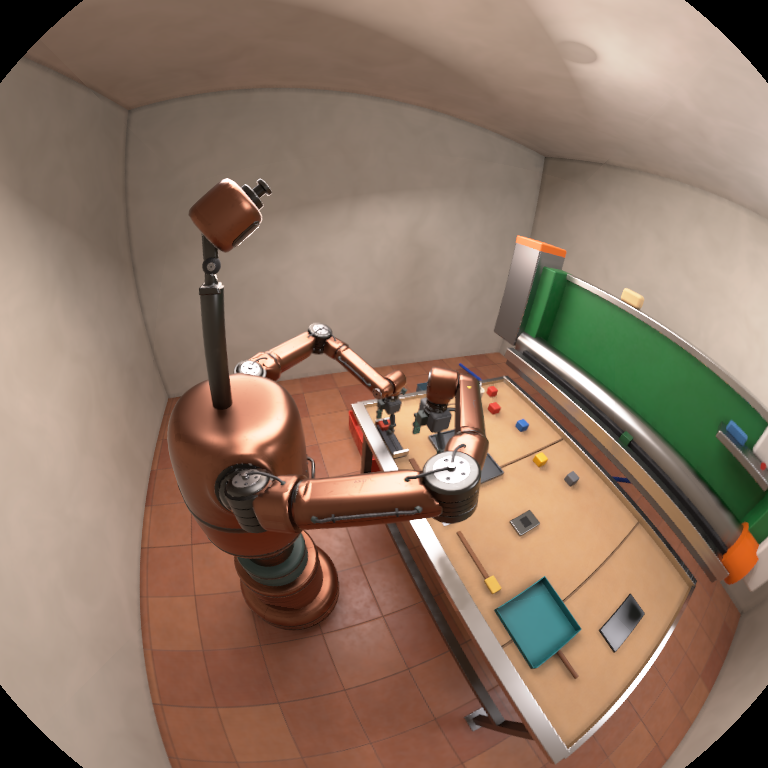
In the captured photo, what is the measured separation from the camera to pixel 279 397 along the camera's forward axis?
2.313 feet

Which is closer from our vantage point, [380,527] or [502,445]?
[502,445]

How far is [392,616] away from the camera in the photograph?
1.231 metres

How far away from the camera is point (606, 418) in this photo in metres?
1.222

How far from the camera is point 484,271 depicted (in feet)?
9.876

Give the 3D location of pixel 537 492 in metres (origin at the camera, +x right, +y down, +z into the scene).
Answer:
(0.670, 0.474, 1.104)

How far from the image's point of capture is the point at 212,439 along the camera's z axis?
532 mm

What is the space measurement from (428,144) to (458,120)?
1.456 ft

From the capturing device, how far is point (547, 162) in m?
2.332

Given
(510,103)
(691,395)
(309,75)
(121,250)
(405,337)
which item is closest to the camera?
(691,395)

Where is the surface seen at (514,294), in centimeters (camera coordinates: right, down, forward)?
(85.1, -58.3, 172.8)

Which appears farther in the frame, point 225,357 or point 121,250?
point 121,250

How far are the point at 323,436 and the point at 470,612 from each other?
1.812 metres

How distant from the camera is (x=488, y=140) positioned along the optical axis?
2.079 metres

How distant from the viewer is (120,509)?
114.7 centimetres

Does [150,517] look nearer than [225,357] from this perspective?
No

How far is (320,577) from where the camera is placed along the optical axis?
1130 mm

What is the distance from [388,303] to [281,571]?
97.29 inches

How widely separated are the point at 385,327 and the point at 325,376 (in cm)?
79.6

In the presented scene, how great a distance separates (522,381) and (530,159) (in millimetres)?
2664

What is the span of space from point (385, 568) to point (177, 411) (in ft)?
4.703

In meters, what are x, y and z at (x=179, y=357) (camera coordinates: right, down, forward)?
(-1.890, -0.245, 2.256)

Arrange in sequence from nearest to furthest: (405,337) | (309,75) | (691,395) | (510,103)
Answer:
1. (691,395)
2. (309,75)
3. (510,103)
4. (405,337)
